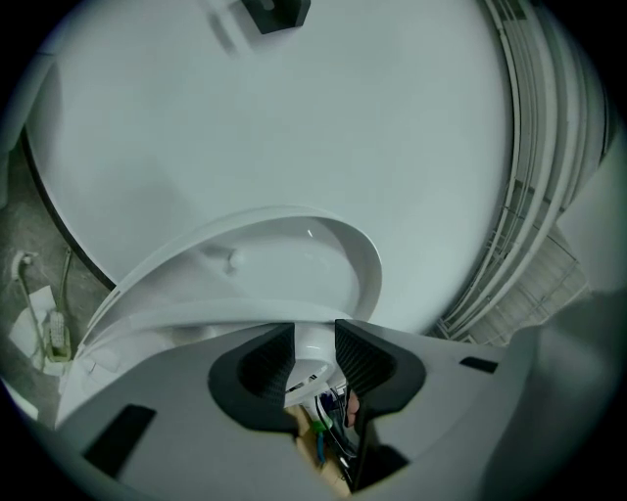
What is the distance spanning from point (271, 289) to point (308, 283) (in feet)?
0.17

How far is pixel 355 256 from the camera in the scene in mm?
229

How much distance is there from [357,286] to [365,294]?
0.101 feet

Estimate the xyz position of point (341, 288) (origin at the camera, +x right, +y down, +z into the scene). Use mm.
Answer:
(50, 65, 246)

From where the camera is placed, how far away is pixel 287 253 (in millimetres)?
180

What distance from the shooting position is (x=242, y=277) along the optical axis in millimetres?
168

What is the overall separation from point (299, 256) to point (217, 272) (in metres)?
0.10

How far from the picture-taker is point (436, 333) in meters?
2.48

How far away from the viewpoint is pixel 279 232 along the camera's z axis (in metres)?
0.16

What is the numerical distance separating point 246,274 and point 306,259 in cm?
7.8

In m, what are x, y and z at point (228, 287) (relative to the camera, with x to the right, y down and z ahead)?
(-0.103, 0.046, 0.166)

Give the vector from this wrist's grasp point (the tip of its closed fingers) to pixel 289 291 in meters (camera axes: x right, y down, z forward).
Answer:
(-0.041, 0.005, 0.097)

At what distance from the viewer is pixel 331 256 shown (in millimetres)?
211

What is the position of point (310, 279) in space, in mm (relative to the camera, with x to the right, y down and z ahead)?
(-3, 42, 212)

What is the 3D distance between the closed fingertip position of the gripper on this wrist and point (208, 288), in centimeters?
14.2

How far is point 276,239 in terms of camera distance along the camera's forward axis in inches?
6.52

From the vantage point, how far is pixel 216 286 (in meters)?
0.16

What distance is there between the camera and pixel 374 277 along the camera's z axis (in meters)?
0.25

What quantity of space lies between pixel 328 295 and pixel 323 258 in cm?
7.4

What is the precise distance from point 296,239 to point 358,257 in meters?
0.11

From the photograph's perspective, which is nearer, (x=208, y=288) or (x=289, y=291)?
(x=208, y=288)
